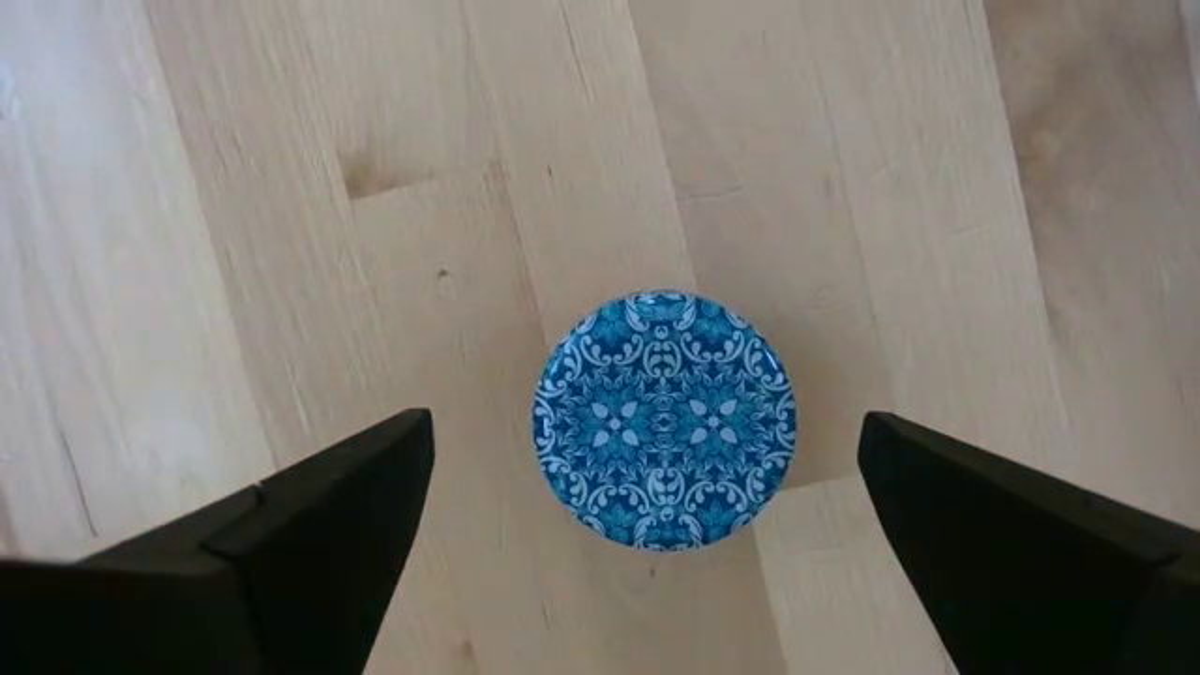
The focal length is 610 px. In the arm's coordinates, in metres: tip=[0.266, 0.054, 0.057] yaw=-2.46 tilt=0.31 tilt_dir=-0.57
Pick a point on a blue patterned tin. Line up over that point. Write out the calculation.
Blue patterned tin: at (666, 417)
Going straight down, the gripper lands at: (658, 410)
Error right in the picture ≈ 0.002 m
Error up in the picture ≈ -0.001 m
Picture right, in the arm's axes = (cos(yaw), sin(yaw)) = (cos(-2.46), sin(-2.46)) = (-0.777, -0.630)
Picture up, in the arm's axes = (-sin(yaw), cos(yaw)) = (0.630, -0.777)
Move = error right × picture right + error up × picture up = 0.002 × (-0.777, -0.630) + (-0.001) × (0.630, -0.777) = (-0.002, 0.000) m
New position = tip + move = (0.266, 0.054) + (-0.002, 0.000) = (0.264, 0.054) m
Distance to move = √((-0.002)² + 0.000²) = 0.002 m
Lined up already (within 0.02 m)? 0.002 < 0.02, so yes
